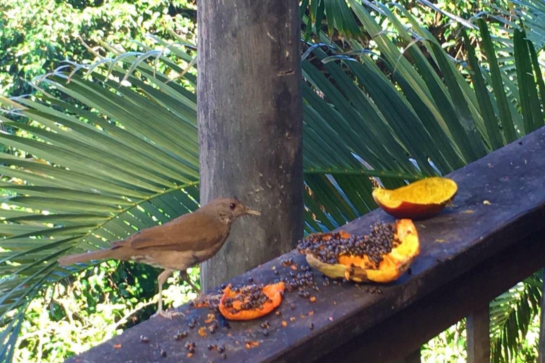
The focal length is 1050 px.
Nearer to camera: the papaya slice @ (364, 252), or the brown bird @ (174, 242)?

The papaya slice

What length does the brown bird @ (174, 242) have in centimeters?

Approx. 24.4 centimeters

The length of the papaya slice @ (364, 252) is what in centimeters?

Approx. 11.0 centimeters

